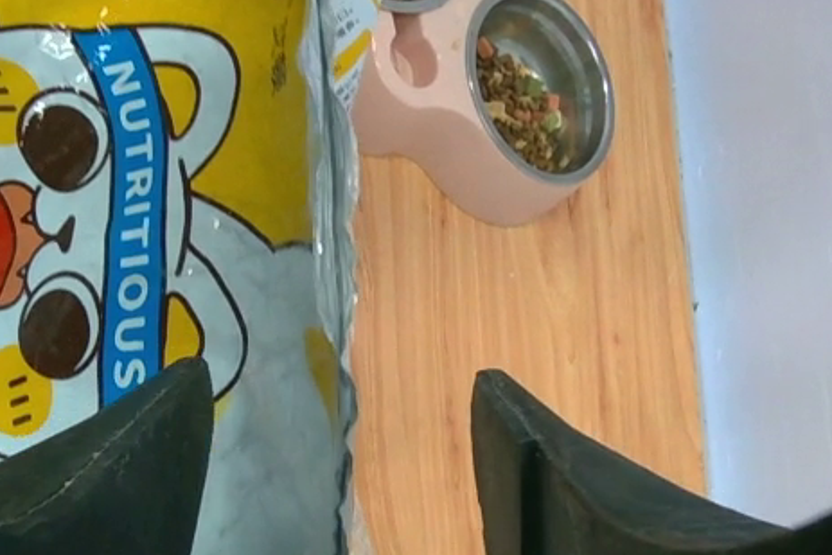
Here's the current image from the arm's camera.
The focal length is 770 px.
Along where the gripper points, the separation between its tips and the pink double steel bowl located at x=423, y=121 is eleven inches.
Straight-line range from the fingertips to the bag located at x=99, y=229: three inches.
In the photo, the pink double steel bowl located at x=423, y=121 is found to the right of the gripper.
